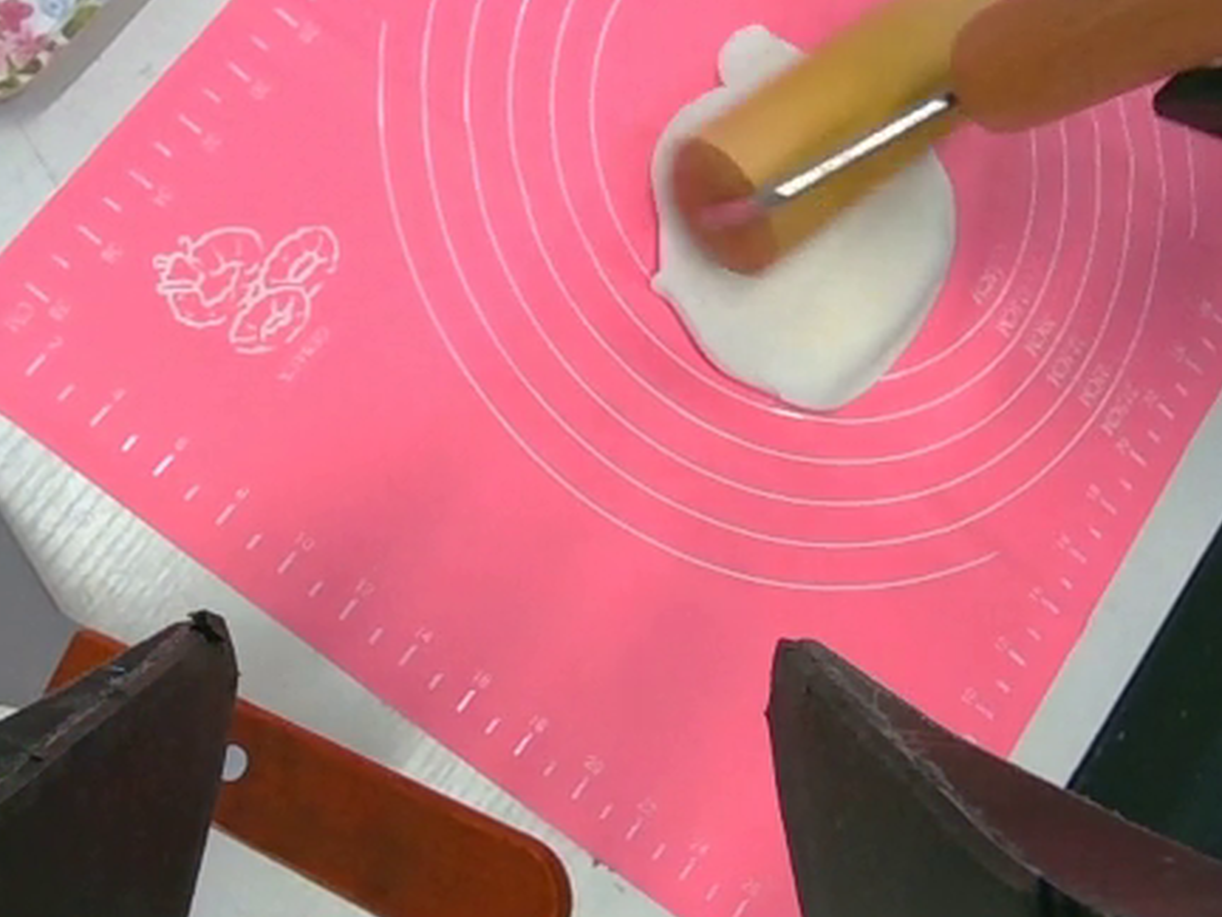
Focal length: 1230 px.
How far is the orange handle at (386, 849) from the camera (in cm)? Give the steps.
Real size ≈ 2.5 cm
Edge pixels: (359, 905), (420, 781)
Apparent size = √((420 - 359)² + (905 - 781)²) = 138 px
Depth = focal length × real size / apparent size = 1230 × 2.5 / 138 = 22.3 cm
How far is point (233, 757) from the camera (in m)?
0.238
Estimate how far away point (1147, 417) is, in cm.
38.3
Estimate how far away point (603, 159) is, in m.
0.340
